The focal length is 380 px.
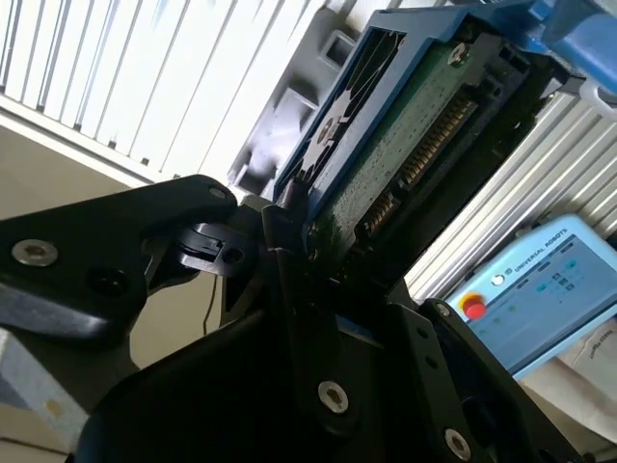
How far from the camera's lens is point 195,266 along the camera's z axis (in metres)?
0.107

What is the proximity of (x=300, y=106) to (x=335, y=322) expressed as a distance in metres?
0.367

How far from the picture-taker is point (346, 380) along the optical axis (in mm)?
73

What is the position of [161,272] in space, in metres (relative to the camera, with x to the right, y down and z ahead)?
(-0.038, 0.011, 0.100)

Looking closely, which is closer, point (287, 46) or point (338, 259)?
point (338, 259)

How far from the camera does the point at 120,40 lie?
0.400 meters

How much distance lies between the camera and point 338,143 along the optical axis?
142 millimetres

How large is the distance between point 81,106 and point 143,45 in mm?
106

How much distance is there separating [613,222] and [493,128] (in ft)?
1.872

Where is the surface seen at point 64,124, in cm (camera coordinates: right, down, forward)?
(-28.5, -12.3, 44.4)

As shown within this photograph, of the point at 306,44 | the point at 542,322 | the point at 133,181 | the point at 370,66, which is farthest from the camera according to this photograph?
the point at 542,322

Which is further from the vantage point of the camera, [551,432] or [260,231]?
[260,231]

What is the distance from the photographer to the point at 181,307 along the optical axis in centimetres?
168.5

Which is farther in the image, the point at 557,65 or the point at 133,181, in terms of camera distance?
the point at 133,181

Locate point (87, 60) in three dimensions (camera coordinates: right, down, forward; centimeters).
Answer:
(-23.8, -18.3, 40.9)

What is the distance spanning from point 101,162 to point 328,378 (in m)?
0.484

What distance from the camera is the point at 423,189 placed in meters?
0.095

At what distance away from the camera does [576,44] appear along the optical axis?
70 mm

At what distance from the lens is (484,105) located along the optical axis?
87mm

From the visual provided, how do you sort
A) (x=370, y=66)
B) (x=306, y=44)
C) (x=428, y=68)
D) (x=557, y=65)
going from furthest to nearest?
(x=306, y=44) → (x=370, y=66) → (x=428, y=68) → (x=557, y=65)

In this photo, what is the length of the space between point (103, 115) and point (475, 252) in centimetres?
51.2

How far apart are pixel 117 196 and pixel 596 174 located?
573 millimetres

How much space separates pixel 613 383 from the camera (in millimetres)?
758
